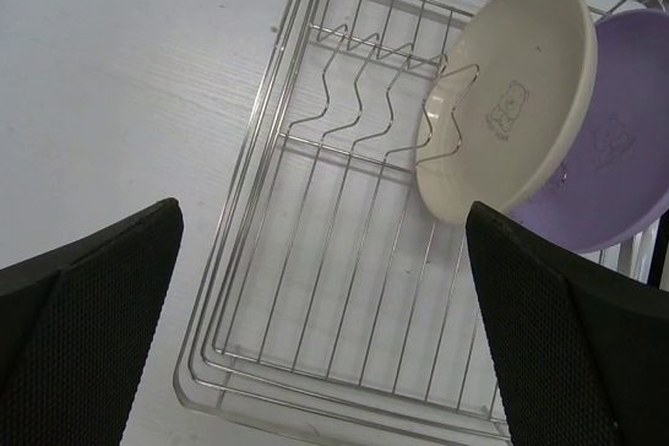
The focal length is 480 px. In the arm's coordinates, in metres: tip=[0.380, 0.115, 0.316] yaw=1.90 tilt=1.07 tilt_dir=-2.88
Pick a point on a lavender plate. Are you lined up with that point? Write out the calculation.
Lavender plate: pixel (643, 135)
Where the gripper would land if lowered vertically: (300, 233)
Offset right in the image ≈ 0.246 m
Offset up in the image ≈ 0.069 m
Image right, in the arm's axes = (cos(yaw), sin(yaw)) = (cos(1.90), sin(1.90)) = (-0.323, 0.946)
Image up, in the arm's axes = (-sin(yaw), cos(yaw)) = (-0.946, -0.323)
Move = offset right × image right + offset up × image up = 0.246 × (-0.323, 0.946) + 0.069 × (-0.946, -0.323) = (-0.145, 0.210) m
Target = tip + move = (0.380, 0.115) + (-0.145, 0.210) = (0.235, 0.325) m
Distance to move = √((-0.145)² + 0.210²) = 0.255 m
Lined up (within 0.02 m)? 0.255 ≥ 0.02, so no
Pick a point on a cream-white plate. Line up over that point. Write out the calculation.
Cream-white plate: pixel (515, 117)
Where the gripper would land if lowered vertically: (300, 233)
Offset right in the image ≈ 0.159 m
Offset up in the image ≈ 0.087 m
Image right, in the arm's axes = (cos(yaw), sin(yaw)) = (cos(1.90), sin(1.90)) = (-0.323, 0.946)
Image up, in the arm's axes = (-sin(yaw), cos(yaw)) = (-0.946, -0.323)
Move = offset right × image right + offset up × image up = 0.159 × (-0.323, 0.946) + 0.087 × (-0.946, -0.323) = (-0.134, 0.122) m
Target = tip + move = (0.380, 0.115) + (-0.134, 0.122) = (0.246, 0.237) m
Distance to move = √((-0.134)² + 0.122²) = 0.181 m
Lined up before moving (within 0.02 m)? 0.181 ≥ 0.02, so no
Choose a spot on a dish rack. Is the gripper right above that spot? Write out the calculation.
Dish rack: pixel (272, 92)
Where the gripper would land if lowered vertically: (300, 233)
Offset right in the image ≈ -0.030 m
Offset up in the image ≈ 0.134 m
Image right, in the arm's axes = (cos(yaw), sin(yaw)) = (cos(1.90), sin(1.90)) = (-0.323, 0.946)
Image up, in the arm's axes = (-sin(yaw), cos(yaw)) = (-0.946, -0.323)
Move = offset right × image right + offset up × image up = -0.030 × (-0.323, 0.946) + 0.134 × (-0.946, -0.323) = (-0.117, -0.072) m
Target = tip + move = (0.380, 0.115) + (-0.117, -0.072) = (0.263, 0.043) m
Distance to move = √((-0.117)² + (-0.072)²) = 0.137 m
Lined up (within 0.02 m)? 0.137 ≥ 0.02, so no
